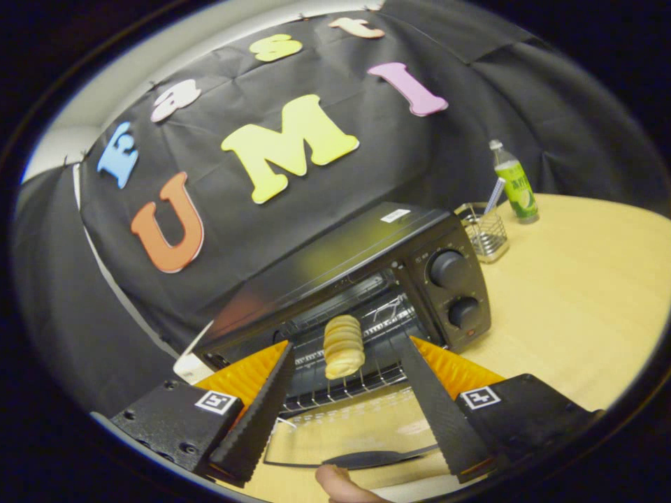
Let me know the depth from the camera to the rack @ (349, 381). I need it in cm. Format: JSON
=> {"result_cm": 23.3}
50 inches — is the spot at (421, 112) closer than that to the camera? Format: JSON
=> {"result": true}
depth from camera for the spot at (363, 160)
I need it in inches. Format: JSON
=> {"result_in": 22.1}
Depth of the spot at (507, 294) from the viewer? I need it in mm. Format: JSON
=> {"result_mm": 253}
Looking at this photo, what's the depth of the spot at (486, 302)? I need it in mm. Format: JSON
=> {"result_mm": 186}
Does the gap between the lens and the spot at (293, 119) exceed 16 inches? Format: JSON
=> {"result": true}
